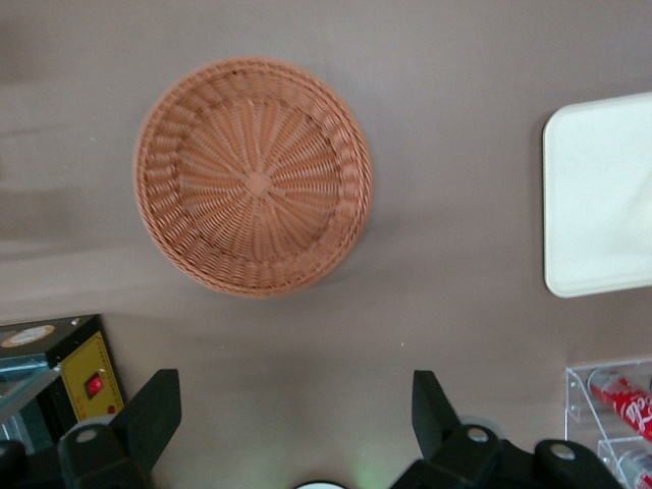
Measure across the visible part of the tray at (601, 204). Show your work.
Physical size ≈ 26.9 cm
Edges: (596, 101), (596, 293)
Size in the image = 293 − 101 = 192 px
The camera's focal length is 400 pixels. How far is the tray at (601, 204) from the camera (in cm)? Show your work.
Depth = focal length × physical size ÷ size in the image = 400 × 26.9 ÷ 192 = 56.0 cm
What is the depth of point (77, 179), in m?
0.54
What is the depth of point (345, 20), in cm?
48.9
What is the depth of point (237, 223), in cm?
54.2
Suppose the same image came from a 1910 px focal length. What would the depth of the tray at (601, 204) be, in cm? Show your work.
Depth = focal length × physical size ÷ size in the image = 1910 × 26.9 ÷ 192 = 267.6 cm
